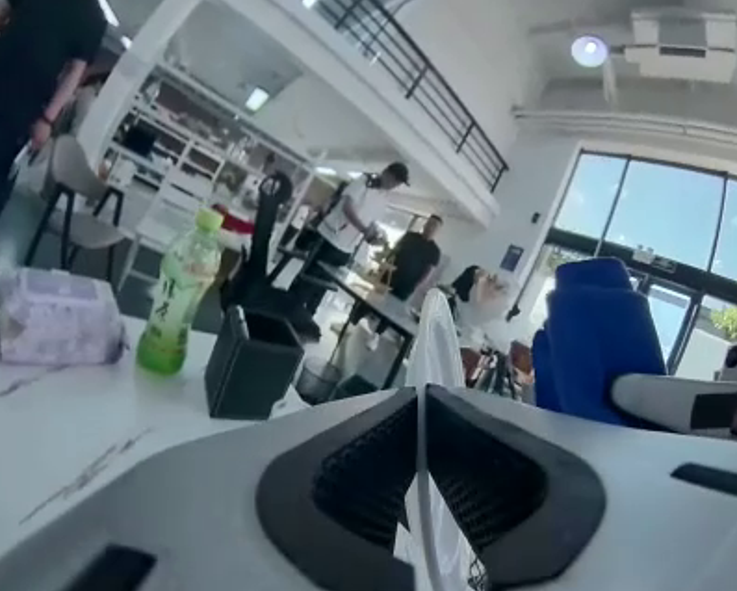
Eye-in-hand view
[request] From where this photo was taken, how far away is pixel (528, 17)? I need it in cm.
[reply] Close to 296.9 centimetres.
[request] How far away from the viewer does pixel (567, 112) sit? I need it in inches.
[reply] 136.7 inches, roughly.
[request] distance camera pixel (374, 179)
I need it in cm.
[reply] Somewhere near 217.2 centimetres.
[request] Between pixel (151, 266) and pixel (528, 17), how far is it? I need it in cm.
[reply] I get 656.3 centimetres.
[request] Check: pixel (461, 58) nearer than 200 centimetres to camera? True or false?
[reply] False
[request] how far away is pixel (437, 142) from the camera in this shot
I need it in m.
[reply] Close to 3.331 metres.
